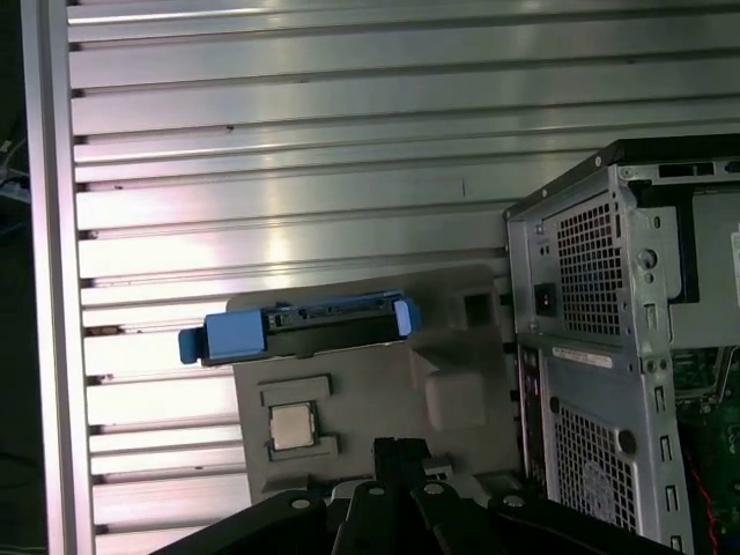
In this picture, how far from the camera is pixel (45, 106)?
15.0 inches from the camera.

Of the disk @ (312, 324) and pixel (412, 406), which sits deeper in the scene?
The farther one is pixel (412, 406).

Estimate the distance that separates the disk @ (312, 324) and pixel (94, 183).
Around 11.0 inches.

Distance of pixel (250, 402) from the lens?
I'd estimate 14.4 inches.

How far off is pixel (343, 23) from whoever took this picture?
Looks like 15.4 inches.

Give me the depth of pixel (656, 31).
Somewhere near 15.6 inches.

What's the camera's distance to pixel (94, 183)?
Looks like 15.1 inches.

Please report the distance between the lens and pixel (60, 431).
I'd estimate 14.5 inches.

